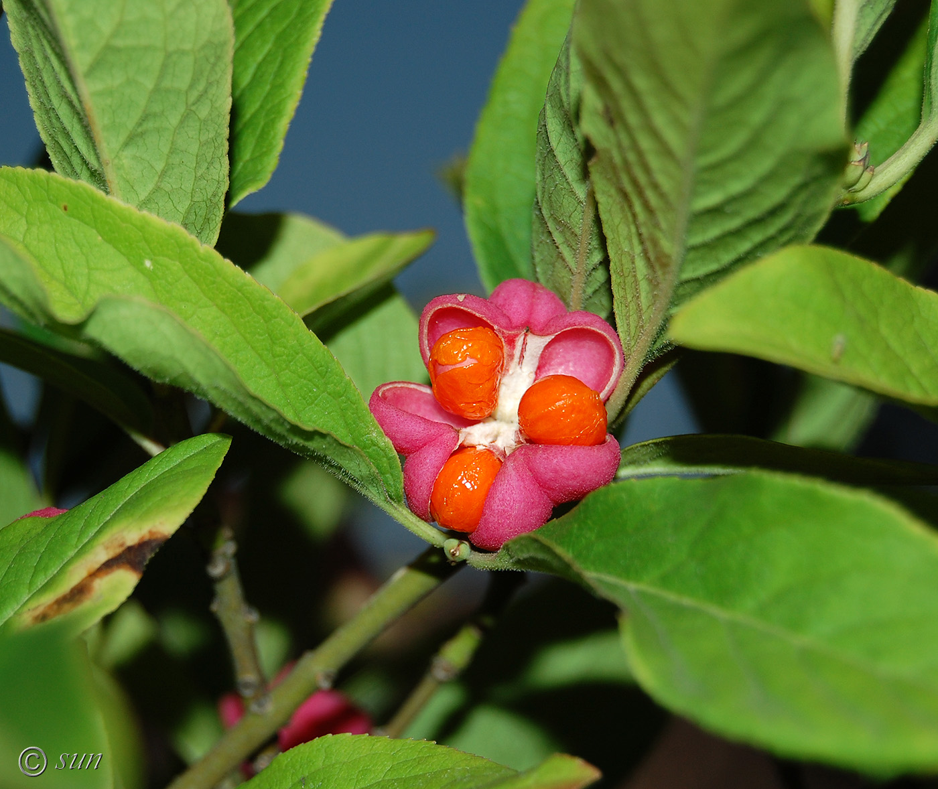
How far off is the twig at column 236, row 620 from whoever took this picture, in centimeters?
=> 11.4 centimeters
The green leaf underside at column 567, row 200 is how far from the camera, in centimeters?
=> 10.0 centimeters
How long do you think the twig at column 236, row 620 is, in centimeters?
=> 1.5 centimeters
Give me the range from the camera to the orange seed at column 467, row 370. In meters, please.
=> 0.096 meters
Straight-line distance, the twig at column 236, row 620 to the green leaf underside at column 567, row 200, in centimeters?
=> 4.6 centimeters
